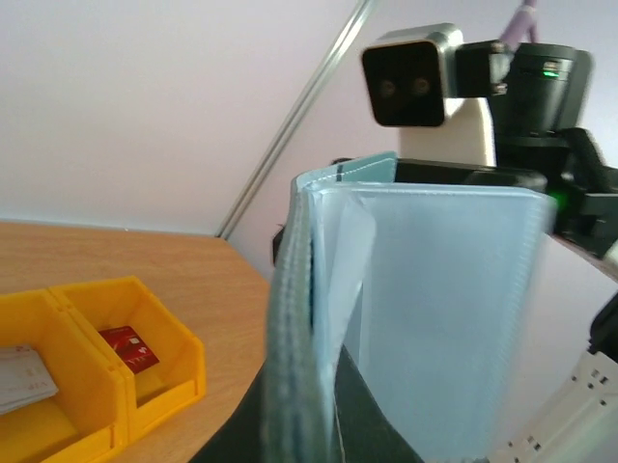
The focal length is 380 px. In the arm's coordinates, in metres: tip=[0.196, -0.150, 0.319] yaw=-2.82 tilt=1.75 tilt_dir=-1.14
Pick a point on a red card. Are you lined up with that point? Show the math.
Red card: at (131, 349)
Spot straight below the gripper: below the image
Error right in the image ≈ -0.081 m
Error up in the image ≈ 0.324 m
Image right, in the arm's axes = (cos(yaw), sin(yaw)) = (cos(-2.82), sin(-2.82)) = (-0.949, -0.316)
Image up, in the arm's axes = (-sin(yaw), cos(yaw)) = (0.316, -0.949)
Move = error right · image right + error up · image up = -0.081 · (-0.949, -0.316) + 0.324 · (0.316, -0.949) = (0.179, -0.282) m
Goal = tip + move = (0.196, -0.150) + (0.179, -0.282) = (0.375, -0.432) m
Distance to move = √(0.179² + (-0.282)²) = 0.334 m
Lined up (within 0.02 m)? 0.334 ≥ 0.02, so no
